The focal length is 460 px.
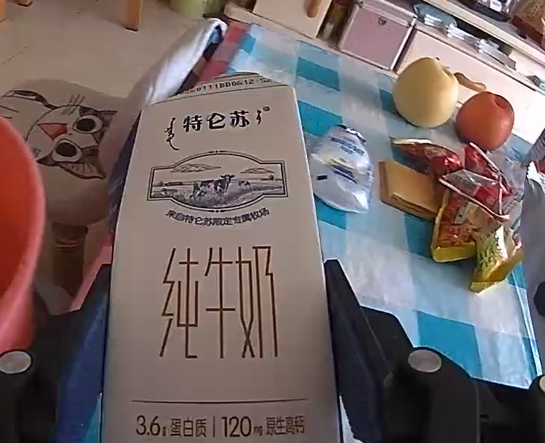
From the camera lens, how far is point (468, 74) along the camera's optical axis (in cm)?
151.0

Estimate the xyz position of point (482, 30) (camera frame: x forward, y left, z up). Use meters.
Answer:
(1.411, -0.774, 0.652)

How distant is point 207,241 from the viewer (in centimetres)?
11.3

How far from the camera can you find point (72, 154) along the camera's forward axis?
1.805 ft

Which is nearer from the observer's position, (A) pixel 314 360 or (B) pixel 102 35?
(A) pixel 314 360

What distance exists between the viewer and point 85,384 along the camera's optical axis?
81 millimetres

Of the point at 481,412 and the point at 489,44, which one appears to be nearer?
the point at 481,412

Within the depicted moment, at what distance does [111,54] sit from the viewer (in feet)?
4.04

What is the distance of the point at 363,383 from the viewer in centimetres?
8.2

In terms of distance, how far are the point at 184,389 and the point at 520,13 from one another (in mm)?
1996

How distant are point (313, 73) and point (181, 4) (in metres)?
1.27

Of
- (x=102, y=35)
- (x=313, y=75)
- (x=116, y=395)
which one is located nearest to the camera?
(x=116, y=395)

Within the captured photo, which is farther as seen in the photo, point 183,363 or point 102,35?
point 102,35

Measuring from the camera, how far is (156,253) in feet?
0.36

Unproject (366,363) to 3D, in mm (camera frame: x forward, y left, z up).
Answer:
(83, -18, -27)

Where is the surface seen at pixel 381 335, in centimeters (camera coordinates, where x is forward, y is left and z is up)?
(8.9, -2.2, -2.4)

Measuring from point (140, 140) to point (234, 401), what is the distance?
0.267 ft

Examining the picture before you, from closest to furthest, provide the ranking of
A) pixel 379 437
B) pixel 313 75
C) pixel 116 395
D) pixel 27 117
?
pixel 379 437, pixel 116 395, pixel 313 75, pixel 27 117

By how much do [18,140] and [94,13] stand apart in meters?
1.43

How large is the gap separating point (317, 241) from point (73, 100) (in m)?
0.62

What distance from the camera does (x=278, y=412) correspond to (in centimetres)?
9.3

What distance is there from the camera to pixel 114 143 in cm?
39.1

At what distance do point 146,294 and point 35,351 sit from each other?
0.106ft
